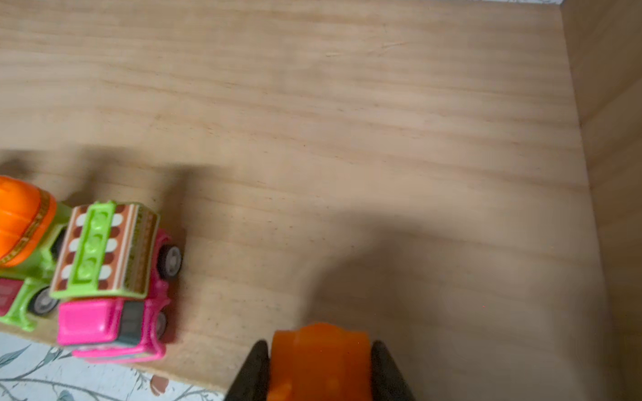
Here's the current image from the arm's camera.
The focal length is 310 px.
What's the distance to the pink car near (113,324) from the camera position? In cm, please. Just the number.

10.0

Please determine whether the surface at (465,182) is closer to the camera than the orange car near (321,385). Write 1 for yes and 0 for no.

0

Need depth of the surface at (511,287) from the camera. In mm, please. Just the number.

116

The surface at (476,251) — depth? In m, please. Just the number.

0.121

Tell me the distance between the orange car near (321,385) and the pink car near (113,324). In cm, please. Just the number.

7.0

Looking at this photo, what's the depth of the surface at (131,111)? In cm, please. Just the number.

16.3

